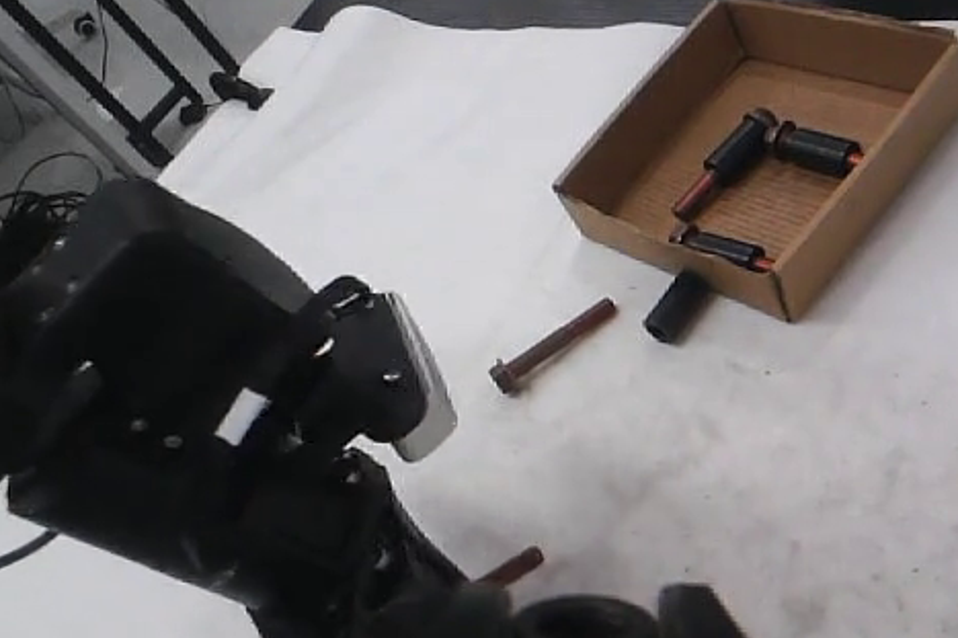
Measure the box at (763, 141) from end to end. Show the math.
Physical size ≈ 16.9 cm
Endpoints: (664, 269), (862, 15)
Apparent size = √((862 - 664)² + (269 - 15)²) = 322 px
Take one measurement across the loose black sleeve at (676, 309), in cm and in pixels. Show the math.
Physical size ≈ 3.9 cm
Endpoints: (655, 339), (701, 276)
Apparent size = √((701 - 655)² + (339 - 276)²) = 78 px
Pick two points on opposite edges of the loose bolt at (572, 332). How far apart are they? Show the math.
Physical size ≈ 7.4 cm
Endpoints: (497, 383), (615, 304)
Apparent size = √((615 - 497)² + (383 - 304)²) = 142 px
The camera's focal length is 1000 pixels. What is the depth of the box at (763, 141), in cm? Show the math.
Depth = focal length × physical size / apparent size = 1000 × 16.9 / 322 = 52.5 cm
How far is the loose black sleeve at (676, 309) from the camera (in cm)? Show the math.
Depth = focal length × physical size / apparent size = 1000 × 3.9 / 78 = 50.0 cm
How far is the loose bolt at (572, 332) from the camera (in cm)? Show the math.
Depth = focal length × physical size / apparent size = 1000 × 7.4 / 142 = 52.1 cm
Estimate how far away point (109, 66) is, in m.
2.617
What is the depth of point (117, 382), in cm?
29.1
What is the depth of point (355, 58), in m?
0.762
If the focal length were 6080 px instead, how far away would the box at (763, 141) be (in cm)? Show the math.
Depth = focal length × physical size / apparent size = 6080 × 16.9 / 322 = 319.1 cm
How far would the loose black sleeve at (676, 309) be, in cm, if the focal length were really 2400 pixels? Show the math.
Depth = focal length × physical size / apparent size = 2400 × 3.9 / 78 = 120.0 cm
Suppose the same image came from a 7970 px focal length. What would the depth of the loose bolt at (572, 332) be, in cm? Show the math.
Depth = focal length × physical size / apparent size = 7970 × 7.4 / 142 = 415.3 cm
